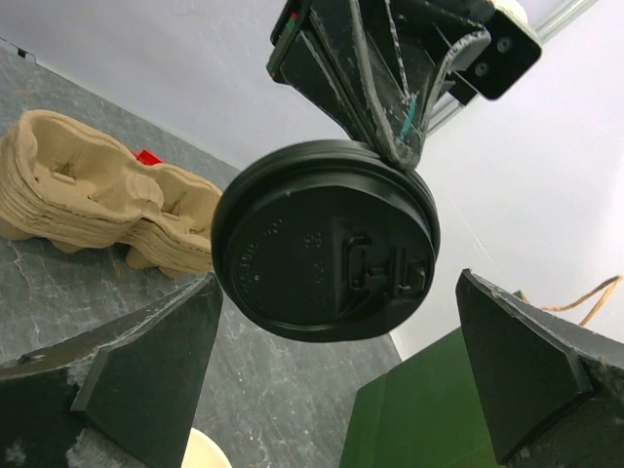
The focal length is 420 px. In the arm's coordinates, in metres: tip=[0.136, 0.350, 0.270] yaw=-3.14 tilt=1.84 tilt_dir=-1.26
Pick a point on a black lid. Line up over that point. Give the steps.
Black lid: at (325, 224)
Going straight down, the gripper lands at: (337, 282)
Gap right in the picture: about -0.019 m
Gap up in the picture: about 0.003 m
Picture right, in the arm's axes = (cos(yaw), sin(yaw)) = (cos(-3.14), sin(-3.14)) = (-1.000, -0.002)
Picture up, in the arm's axes = (-sin(yaw), cos(yaw)) = (0.002, -1.000)
Move = gap right * picture right + gap up * picture up = -0.019 * (-1.000, -0.002) + 0.003 * (0.002, -1.000) = (0.019, -0.003) m
Goal = tip + move = (0.136, 0.350) + (0.019, -0.003) = (0.155, 0.347) m
Distance to move = sqrt(0.019^2 + (-0.003)^2) = 0.019 m
Lined up before moving (within 0.02 m)? 0.019 < 0.02, so yes
